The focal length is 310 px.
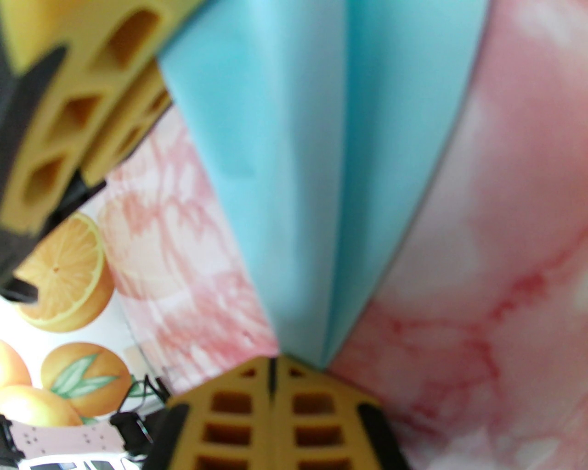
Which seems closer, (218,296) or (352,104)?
(352,104)

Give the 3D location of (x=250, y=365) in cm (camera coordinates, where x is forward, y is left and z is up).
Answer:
(8.1, 0.8, -4.0)

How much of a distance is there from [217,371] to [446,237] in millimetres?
155

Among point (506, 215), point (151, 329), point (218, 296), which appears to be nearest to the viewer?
point (506, 215)

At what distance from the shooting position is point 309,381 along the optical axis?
0.073 m

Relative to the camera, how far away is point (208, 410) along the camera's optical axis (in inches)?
2.38

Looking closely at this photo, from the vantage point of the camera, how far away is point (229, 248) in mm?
101

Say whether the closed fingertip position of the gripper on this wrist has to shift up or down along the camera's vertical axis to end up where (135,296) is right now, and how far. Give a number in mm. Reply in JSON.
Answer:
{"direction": "down", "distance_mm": 37}

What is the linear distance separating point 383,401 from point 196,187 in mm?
92

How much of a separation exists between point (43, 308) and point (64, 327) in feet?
0.235

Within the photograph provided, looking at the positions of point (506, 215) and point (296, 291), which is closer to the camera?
point (506, 215)

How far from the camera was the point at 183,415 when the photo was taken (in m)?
0.057

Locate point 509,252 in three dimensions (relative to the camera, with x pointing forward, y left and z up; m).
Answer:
(0.035, -0.034, -0.004)

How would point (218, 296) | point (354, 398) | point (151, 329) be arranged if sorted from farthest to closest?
point (151, 329), point (218, 296), point (354, 398)

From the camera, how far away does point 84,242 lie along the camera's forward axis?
0.581 metres

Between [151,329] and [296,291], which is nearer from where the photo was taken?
[296,291]

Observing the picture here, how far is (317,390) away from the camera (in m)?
0.069

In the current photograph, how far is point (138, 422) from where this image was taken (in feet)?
1.223

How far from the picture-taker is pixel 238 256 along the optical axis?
97mm

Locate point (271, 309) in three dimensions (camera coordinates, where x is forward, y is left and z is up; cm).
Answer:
(8.2, 0.2, -2.3)

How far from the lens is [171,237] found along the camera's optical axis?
0.482ft

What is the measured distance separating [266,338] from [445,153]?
8.3 centimetres

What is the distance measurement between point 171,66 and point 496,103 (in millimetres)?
55

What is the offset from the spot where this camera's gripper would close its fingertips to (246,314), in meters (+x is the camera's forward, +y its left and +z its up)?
(0.015, 0.013, 0.017)

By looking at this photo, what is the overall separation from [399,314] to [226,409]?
5.4 cm

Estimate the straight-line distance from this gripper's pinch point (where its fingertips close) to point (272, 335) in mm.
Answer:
15

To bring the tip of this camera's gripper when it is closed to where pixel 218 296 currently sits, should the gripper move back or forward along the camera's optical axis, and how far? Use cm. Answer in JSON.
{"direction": "forward", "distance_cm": 3.0}
